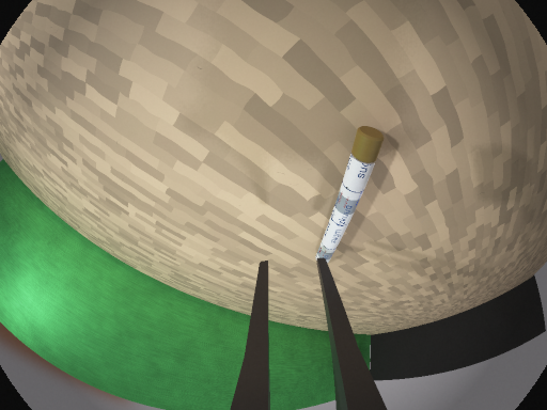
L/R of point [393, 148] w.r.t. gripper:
Right.
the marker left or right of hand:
Right.
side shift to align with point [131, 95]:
9.7 cm to the left.
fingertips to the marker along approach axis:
1.0 cm.
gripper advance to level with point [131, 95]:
3.1 cm.
